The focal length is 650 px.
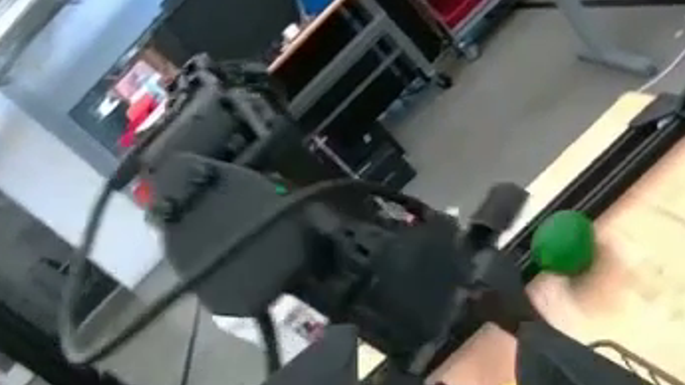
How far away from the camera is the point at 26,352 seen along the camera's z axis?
70.6 cm

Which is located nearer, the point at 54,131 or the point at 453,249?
the point at 453,249

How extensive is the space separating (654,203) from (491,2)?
404.2 cm

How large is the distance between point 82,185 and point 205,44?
1.663 metres

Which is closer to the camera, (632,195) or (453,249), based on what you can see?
(453,249)

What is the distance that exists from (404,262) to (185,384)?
3973mm

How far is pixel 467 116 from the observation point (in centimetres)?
380.6

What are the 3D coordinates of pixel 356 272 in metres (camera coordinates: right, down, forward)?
(0.007, 0.038, 0.298)

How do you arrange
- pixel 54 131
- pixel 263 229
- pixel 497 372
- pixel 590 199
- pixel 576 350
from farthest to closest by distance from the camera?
pixel 54 131, pixel 590 199, pixel 497 372, pixel 263 229, pixel 576 350

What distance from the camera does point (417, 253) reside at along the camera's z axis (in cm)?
29.7

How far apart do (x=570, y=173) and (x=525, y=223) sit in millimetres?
94

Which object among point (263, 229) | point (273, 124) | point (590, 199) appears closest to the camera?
point (263, 229)

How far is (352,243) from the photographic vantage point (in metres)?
0.301

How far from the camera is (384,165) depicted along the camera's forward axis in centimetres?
379.7

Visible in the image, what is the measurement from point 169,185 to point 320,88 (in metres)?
4.143

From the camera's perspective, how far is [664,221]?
26.34 inches

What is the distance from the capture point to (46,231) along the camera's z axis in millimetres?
5317

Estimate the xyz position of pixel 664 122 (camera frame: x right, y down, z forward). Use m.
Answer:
(0.387, -0.084, 0.760)

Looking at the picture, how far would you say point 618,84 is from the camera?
2.730m

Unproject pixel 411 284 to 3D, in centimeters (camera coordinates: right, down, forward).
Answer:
(3.2, 4.3, 29.5)

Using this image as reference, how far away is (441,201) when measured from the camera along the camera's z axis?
3221 millimetres

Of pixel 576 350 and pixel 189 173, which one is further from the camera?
pixel 189 173

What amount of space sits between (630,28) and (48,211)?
4.476 metres
